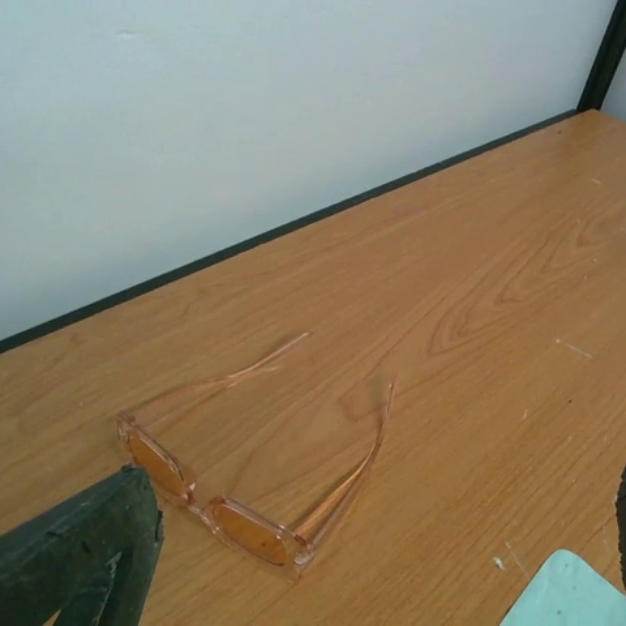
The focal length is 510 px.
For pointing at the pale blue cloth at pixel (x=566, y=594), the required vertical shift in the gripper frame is down.
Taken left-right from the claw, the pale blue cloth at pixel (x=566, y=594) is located 4.3 in right.
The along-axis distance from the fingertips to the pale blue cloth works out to 5.2 in.
